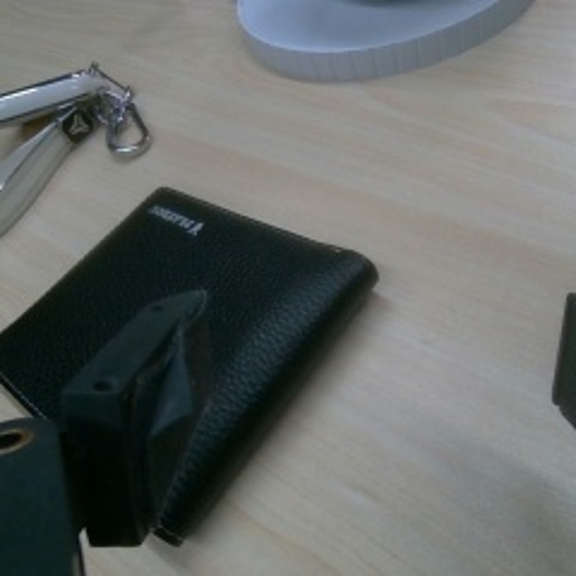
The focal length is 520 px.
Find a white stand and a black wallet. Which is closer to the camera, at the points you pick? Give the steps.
White stand: pixel (315, 39), depth ≈ 25.2 cm
Black wallet: pixel (289, 284), depth ≈ 17.0 cm
Comparison: 17.0 < 25.2
Closer: black wallet
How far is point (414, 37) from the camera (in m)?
0.234
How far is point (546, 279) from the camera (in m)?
0.167
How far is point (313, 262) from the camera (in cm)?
17.3
